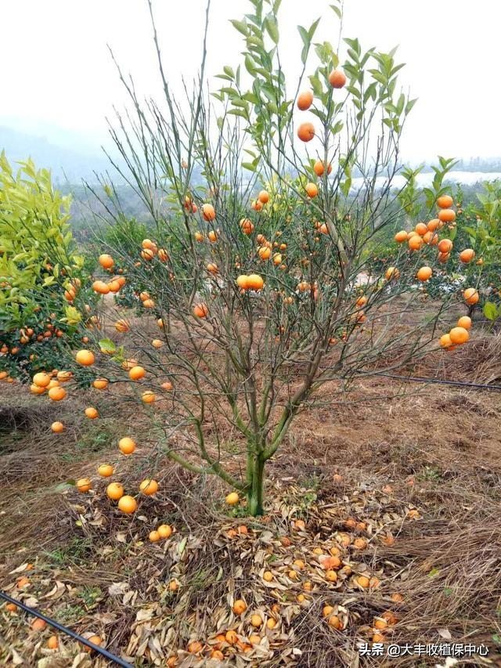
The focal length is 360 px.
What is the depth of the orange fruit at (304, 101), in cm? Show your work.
Opposite edges: (305, 91), (305, 111)
Real size ≈ 7.4 cm
Apparent size = 111 - 91 = 20 px
Depth = focal length · real size / apparent size = 360 · 7.4 / 20 = 133.2 cm
